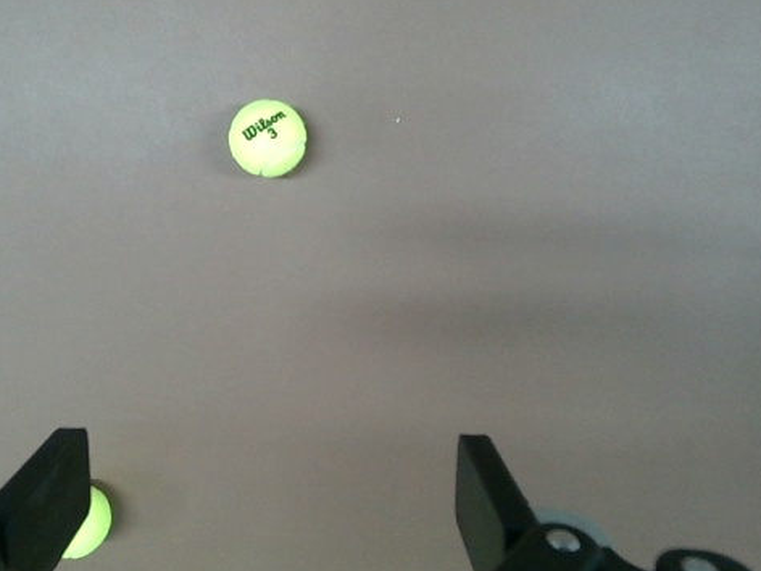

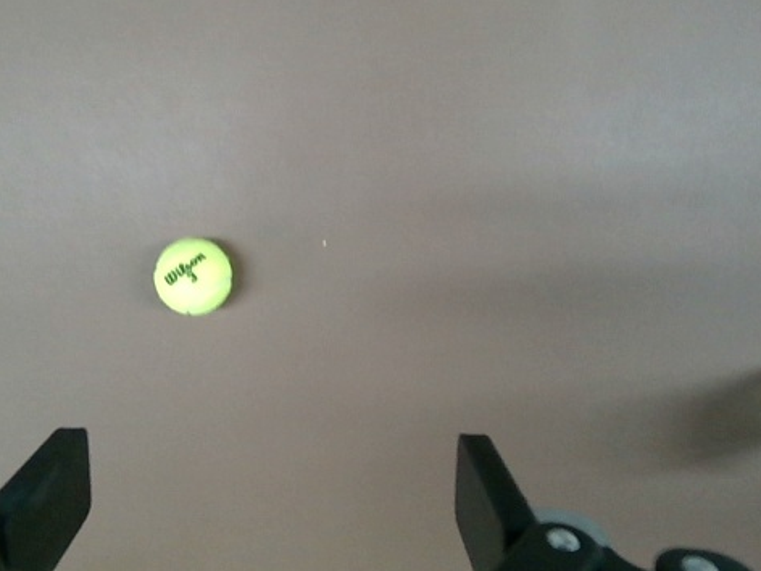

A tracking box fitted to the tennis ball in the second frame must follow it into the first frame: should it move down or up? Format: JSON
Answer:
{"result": "up"}
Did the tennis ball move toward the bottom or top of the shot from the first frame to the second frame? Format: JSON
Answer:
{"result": "bottom"}
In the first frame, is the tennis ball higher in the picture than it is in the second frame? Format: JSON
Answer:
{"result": "yes"}
